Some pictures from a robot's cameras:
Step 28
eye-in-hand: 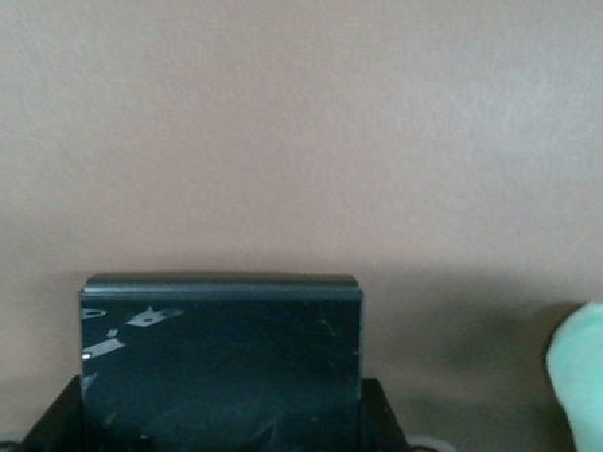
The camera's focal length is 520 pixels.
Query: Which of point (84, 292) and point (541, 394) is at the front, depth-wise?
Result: point (84, 292)
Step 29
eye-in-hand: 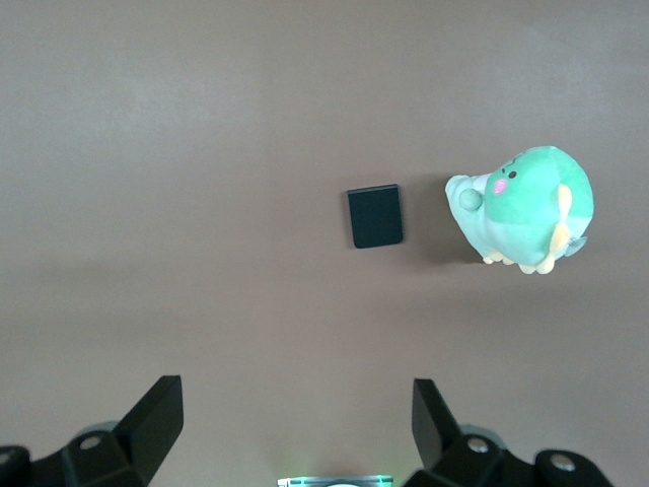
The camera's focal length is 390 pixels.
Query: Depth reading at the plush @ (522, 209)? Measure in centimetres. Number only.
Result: 39.5
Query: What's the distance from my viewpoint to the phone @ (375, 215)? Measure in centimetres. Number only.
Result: 56.4
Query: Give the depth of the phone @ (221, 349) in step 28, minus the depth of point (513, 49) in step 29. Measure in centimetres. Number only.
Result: -38.4
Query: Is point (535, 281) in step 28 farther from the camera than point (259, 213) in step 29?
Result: no
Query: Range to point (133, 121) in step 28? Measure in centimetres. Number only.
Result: 14.8
